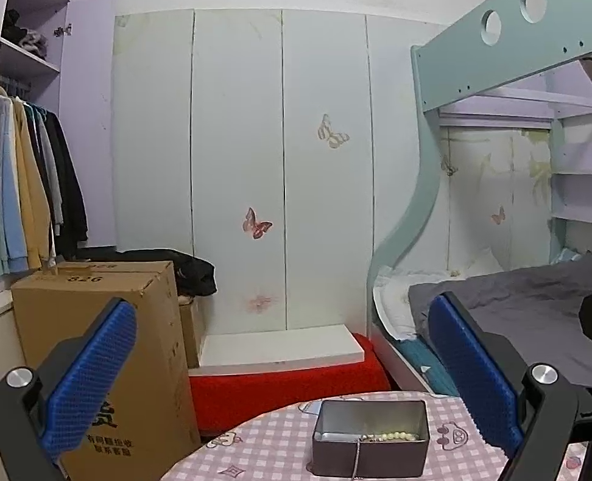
The depth offset of the spot at (362, 273) relative to the spot at (170, 257) is 0.4 metres.
The camera's distance to the spot at (362, 46) comes out to 1.5 metres.
From the viewpoint of this photo, the spot at (130, 63) is 1.4 metres away.
The camera's distance to the spot at (205, 353) comes out to 1.4 metres.
The spot at (292, 478) is at a depth of 0.4 metres.
The spot at (287, 425) lies at roughly 0.5 metres from the camera.
Straight-line distance, the spot at (292, 478) to the spot at (205, 353): 1.1 metres.
